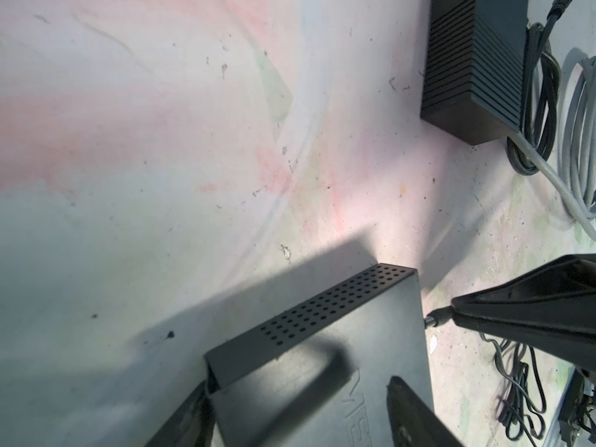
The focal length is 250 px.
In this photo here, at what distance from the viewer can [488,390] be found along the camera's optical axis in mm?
221

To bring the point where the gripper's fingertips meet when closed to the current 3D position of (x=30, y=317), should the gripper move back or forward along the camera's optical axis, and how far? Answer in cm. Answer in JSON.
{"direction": "back", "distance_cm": 2.0}

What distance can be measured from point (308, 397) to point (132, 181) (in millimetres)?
92

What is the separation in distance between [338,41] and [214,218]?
0.325 ft

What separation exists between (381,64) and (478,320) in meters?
0.143

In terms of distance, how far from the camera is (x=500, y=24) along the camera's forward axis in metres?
0.156

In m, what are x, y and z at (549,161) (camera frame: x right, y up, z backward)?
(0.277, 0.063, -0.280)

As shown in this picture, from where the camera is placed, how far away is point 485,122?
161 mm

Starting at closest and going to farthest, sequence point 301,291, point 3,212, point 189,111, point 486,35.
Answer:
point 3,212 < point 189,111 < point 301,291 < point 486,35

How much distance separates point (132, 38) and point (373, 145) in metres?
0.110

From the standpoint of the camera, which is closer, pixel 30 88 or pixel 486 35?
pixel 30 88

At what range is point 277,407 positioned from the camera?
0.081 meters

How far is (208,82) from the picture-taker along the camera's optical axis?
0.096 metres

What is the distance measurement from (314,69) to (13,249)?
122 millimetres

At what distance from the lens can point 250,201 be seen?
10.3cm

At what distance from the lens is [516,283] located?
135 mm

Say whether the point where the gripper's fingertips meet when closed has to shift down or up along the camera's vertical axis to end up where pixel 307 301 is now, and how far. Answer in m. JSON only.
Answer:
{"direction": "up", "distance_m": 0.024}

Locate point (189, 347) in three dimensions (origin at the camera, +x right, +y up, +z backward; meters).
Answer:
(-0.040, -0.044, -0.091)

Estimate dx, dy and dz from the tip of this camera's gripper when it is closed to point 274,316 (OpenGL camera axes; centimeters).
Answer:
(-1.0, 1.9, -1.9)

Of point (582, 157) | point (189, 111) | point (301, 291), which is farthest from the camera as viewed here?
point (582, 157)

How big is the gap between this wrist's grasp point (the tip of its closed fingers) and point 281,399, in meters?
0.010

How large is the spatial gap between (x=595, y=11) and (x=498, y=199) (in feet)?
1.066

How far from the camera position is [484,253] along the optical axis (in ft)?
0.683

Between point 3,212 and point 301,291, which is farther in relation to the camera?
point 301,291

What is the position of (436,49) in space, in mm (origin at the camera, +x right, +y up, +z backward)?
(83, 96, -157)

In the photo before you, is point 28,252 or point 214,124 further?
point 214,124

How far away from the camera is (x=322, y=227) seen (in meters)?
0.122
